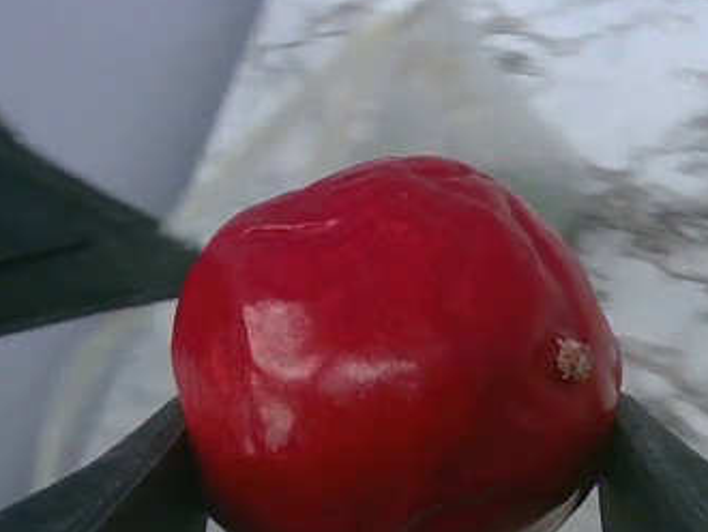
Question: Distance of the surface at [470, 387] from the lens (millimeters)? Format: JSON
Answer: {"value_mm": 106}

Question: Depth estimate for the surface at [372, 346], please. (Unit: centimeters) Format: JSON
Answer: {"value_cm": 10.6}

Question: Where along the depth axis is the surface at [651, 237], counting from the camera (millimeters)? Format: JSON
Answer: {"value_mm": 422}

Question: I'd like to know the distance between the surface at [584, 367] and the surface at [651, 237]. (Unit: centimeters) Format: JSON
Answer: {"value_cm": 33.2}

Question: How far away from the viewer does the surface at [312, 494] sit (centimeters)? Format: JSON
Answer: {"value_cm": 10.8}

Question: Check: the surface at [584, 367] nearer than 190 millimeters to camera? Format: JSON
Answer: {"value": true}

